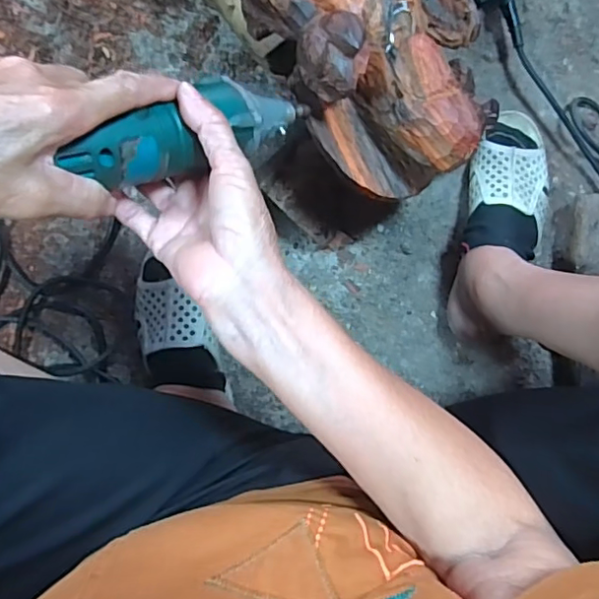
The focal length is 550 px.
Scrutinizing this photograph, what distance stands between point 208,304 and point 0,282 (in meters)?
0.41

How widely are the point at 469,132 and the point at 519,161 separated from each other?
16.1 cm

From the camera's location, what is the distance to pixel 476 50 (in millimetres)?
554

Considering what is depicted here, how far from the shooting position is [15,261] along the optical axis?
0.65 metres

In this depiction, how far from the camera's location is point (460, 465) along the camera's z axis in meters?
0.30

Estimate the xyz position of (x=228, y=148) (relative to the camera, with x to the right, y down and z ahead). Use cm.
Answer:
(-3.8, -9.0, 33.7)

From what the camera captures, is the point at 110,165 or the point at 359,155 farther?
the point at 359,155

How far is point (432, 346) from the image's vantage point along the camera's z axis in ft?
1.96

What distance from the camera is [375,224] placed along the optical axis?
590 mm

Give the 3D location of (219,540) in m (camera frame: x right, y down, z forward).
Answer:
(-0.039, 0.130, 0.318)

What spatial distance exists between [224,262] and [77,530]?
19.1cm

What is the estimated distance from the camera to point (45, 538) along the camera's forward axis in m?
0.37

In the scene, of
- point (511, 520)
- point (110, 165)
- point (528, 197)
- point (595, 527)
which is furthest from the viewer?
point (528, 197)

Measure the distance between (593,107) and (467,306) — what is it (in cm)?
26.7

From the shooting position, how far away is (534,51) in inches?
21.29

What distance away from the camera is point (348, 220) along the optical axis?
0.56m

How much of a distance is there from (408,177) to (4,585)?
1.301 ft

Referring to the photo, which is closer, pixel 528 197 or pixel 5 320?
pixel 528 197

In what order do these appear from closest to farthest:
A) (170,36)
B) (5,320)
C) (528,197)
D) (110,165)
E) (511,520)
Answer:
(511,520) < (110,165) < (528,197) < (170,36) < (5,320)

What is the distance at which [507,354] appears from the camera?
585 mm

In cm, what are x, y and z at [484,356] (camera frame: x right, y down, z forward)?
(21.1, 6.3, 59.1)

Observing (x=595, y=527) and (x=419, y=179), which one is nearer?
(x=595, y=527)

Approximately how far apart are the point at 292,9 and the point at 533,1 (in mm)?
319
